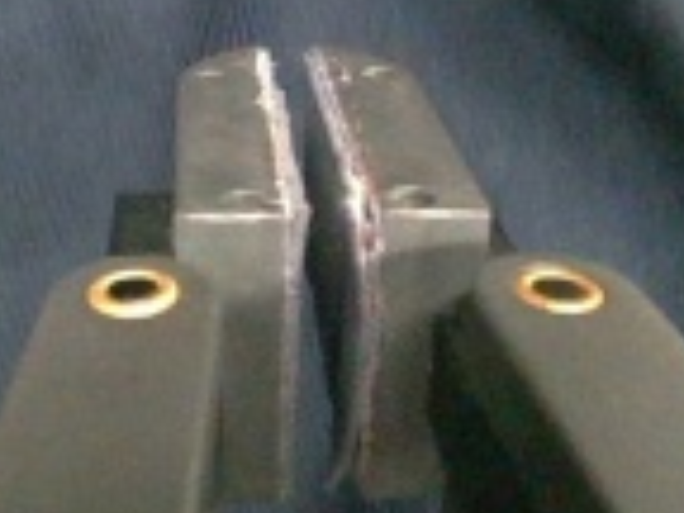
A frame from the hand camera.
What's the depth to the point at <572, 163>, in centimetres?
I'd say 14 centimetres.

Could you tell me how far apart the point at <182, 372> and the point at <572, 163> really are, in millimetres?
Looks like 85 millimetres.

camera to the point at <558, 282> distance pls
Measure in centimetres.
The depth is 8 centimetres.

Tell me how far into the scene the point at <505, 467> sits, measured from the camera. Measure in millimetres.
It's 73 millimetres away.

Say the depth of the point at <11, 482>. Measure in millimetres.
Roughly 60 millimetres.

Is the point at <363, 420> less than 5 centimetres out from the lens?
No

